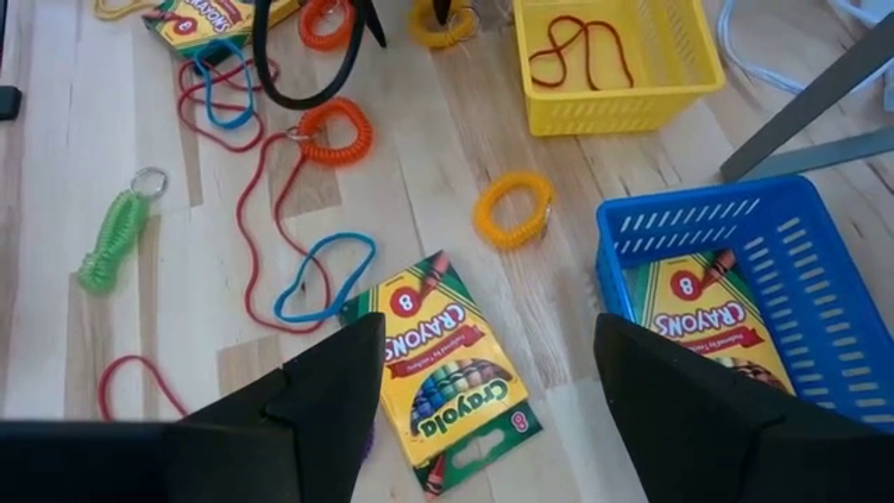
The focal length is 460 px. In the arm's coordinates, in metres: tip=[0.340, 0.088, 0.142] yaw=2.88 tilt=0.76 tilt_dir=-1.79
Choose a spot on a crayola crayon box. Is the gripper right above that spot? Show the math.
Crayola crayon box: pixel (454, 393)
Where the gripper would land: (476, 393)
Offset right in the picture ≈ -0.011 m
Offset up in the picture ≈ -0.001 m
Picture right, in the arm's axes = (cos(yaw), sin(yaw)) = (cos(2.88), sin(2.88)) = (-0.966, 0.259)
Picture up, in the arm's axes = (-sin(yaw), cos(yaw)) = (-0.259, -0.966)
Move = offset right × picture right + offset up × picture up = -0.011 × (-0.966, 0.259) + (-0.001) × (-0.259, -0.966) = (0.011, -0.002) m
New position = tip + move = (0.340, 0.088) + (0.011, -0.002) = (0.351, 0.086) m
Distance to move = √(0.011² + (-0.002)²) = 0.011 m
Lined up (within 0.02 m)? 0.011 < 0.02, so yes
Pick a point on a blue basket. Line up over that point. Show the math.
Blue basket: pixel (761, 217)
Where the gripper would land: (476, 393)
Offset right in the picture ≈ 0.157 m
Offset up in the picture ≈ 0.090 m
Picture right, in the arm's axes = (cos(yaw), sin(yaw)) = (cos(2.88), sin(2.88)) = (-0.966, 0.259)
Picture up, in the arm's axes = (-sin(yaw), cos(yaw)) = (-0.259, -0.966)
Move = offset right × picture right + offset up × picture up = 0.157 × (-0.966, 0.259) + 0.090 × (-0.259, -0.966) = (-0.175, -0.046) m
New position = tip + move = (0.340, 0.088) + (-0.175, -0.046) = (0.165, 0.042) m
Distance to move = √((-0.175)² + (-0.046)²) = 0.181 m
Lined up before moving (within 0.02 m)? 0.181 ≥ 0.02, so no
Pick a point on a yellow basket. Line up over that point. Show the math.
Yellow basket: pixel (660, 25)
Where the gripper would land: (476, 393)
Offset right in the picture ≈ 0.133 m
Offset up in the picture ≈ 0.246 m
Picture right, in the arm's axes = (cos(yaw), sin(yaw)) = (cos(2.88), sin(2.88)) = (-0.966, 0.259)
Picture up, in the arm's axes = (-sin(yaw), cos(yaw)) = (-0.259, -0.966)
Move = offset right × picture right + offset up × picture up = 0.133 × (-0.966, 0.259) + 0.246 × (-0.259, -0.966) = (-0.192, -0.203) m
New position = tip + move = (0.340, 0.088) + (-0.192, -0.203) = (0.148, -0.115) m
Distance to move = √((-0.192)² + (-0.203)²) = 0.279 m
Lined up before moving (within 0.02 m)? 0.279 ≥ 0.02, so no
